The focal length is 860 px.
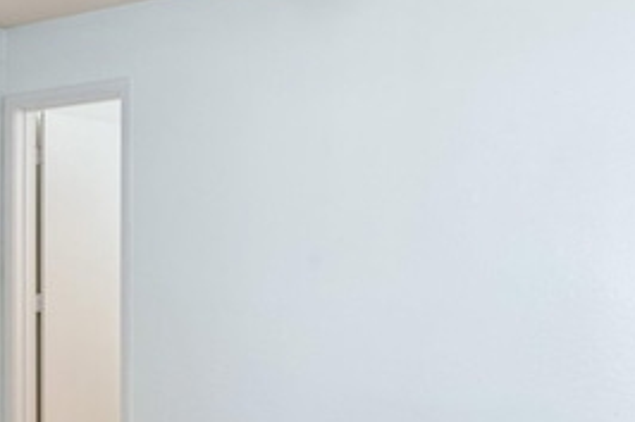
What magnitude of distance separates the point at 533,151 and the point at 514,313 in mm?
567

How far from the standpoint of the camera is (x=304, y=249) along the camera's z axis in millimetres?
3446

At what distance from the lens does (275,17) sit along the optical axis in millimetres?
3617

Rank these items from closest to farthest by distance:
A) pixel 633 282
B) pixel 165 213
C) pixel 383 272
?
pixel 633 282 → pixel 383 272 → pixel 165 213

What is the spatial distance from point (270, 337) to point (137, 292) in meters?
0.76

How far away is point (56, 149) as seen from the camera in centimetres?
466

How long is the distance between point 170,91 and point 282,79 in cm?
60

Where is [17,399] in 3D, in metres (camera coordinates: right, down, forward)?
(-1.48, 0.95, 4.37)

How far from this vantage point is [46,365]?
4.51m

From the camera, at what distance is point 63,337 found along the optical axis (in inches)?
181

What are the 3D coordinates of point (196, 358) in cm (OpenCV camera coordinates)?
(-51, 64, 372)

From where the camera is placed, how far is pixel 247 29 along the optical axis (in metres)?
3.69

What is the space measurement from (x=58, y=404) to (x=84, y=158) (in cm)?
132

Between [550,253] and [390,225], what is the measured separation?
2.10 ft

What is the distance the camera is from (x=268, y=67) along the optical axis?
11.9 feet

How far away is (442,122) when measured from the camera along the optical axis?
3144 millimetres

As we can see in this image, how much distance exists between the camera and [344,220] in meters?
3.35

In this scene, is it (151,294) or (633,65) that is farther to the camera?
(151,294)

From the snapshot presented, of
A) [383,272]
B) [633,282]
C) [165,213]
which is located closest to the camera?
[633,282]

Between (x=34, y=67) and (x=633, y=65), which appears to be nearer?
(x=633, y=65)

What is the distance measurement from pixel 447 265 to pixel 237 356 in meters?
1.04

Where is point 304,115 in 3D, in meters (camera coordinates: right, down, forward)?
(-0.04, -0.37, 3.50)
